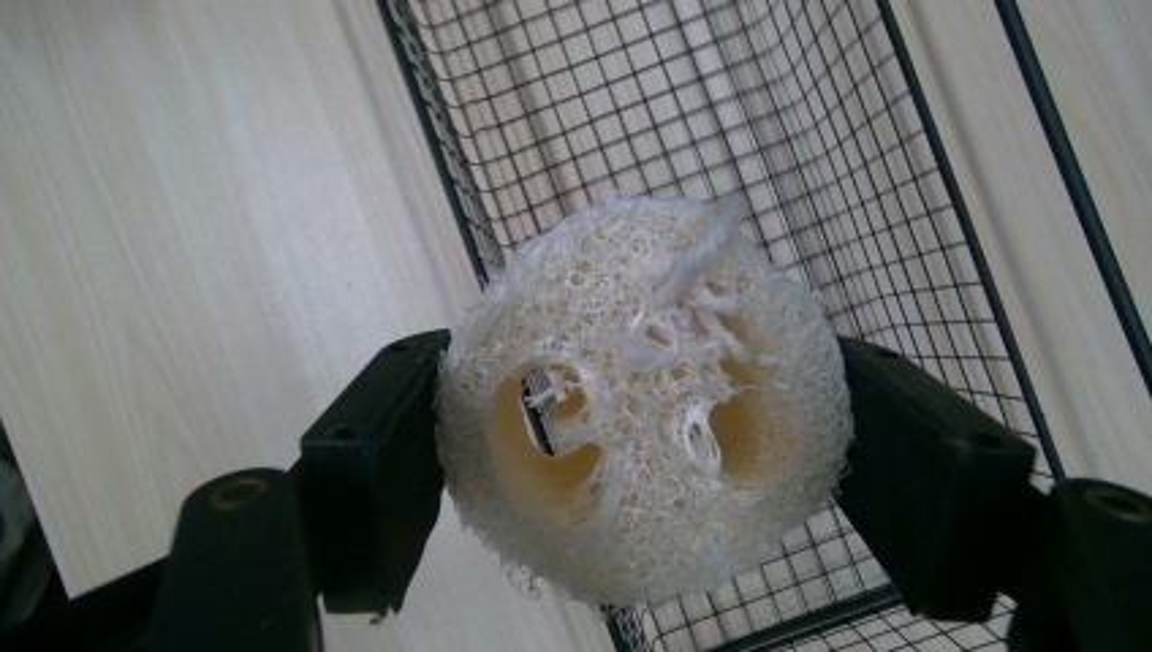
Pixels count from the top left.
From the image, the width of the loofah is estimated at 52 mm.
